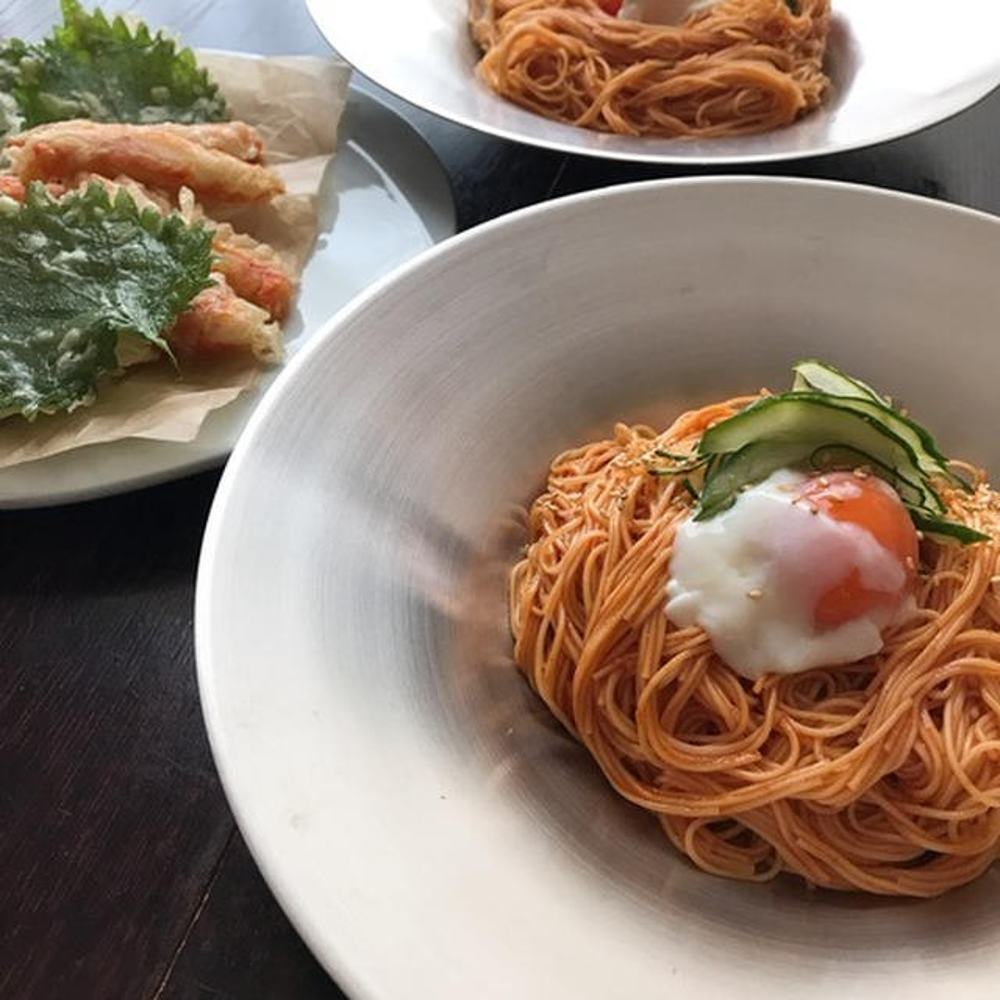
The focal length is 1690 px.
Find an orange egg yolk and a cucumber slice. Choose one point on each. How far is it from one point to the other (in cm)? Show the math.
Orange egg yolk: at (882, 528), depth ~ 39.2 cm
Cucumber slice: at (817, 433), depth ~ 40.1 cm
Offset across the image ~ 2.6 cm
Depth offset = 40.1 - 39.2 = 0.9 cm
Distance = sqrt(offset across the image**2 + depth offset**2) = sqrt(2.6**2 + 0.9**2) = 2.8 cm
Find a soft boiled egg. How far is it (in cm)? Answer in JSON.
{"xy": [796, 571], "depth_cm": 38.8}
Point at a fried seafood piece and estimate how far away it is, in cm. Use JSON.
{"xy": [141, 160], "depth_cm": 53.0}
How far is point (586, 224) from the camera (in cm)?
44.7
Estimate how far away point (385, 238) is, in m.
0.539
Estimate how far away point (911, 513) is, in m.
0.404
